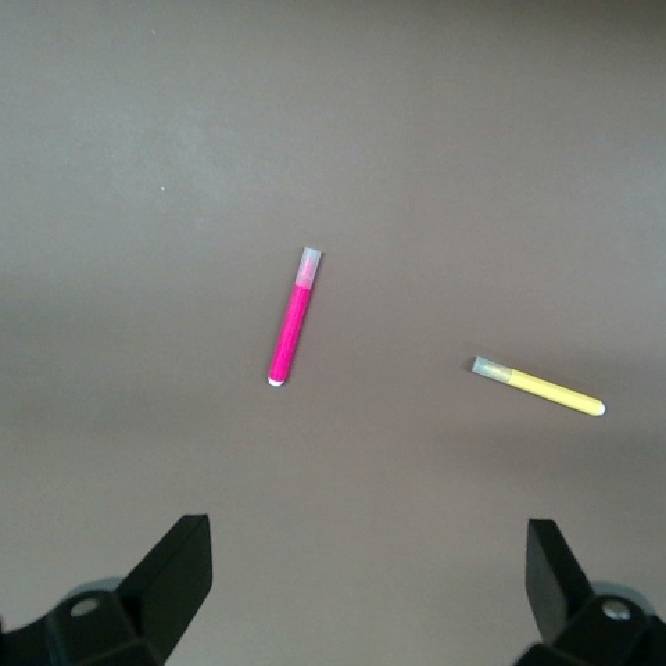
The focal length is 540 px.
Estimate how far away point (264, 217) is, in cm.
48.8
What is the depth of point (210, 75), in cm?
46.8
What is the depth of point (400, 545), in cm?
54.1
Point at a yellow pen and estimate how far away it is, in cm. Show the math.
Position in the image: (590, 405)
Endpoints: (473, 363), (604, 411)
Apparent size = sqrt((604 - 473)^2 + (411 - 363)^2) = 140 px
Actual size ≈ 13.2 cm
Depth = focal length * actual size / apparent size = 540 * 13.2 / 140 = 50.9 cm
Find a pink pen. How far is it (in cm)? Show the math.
Position in the image: (297, 308)
Endpoints: (274, 386), (314, 250)
Apparent size = sqrt((314 - 274)^2 + (386 - 250)^2) = 142 px
Actual size ≈ 13.2 cm
Depth = focal length * actual size / apparent size = 540 * 13.2 / 142 = 50.2 cm
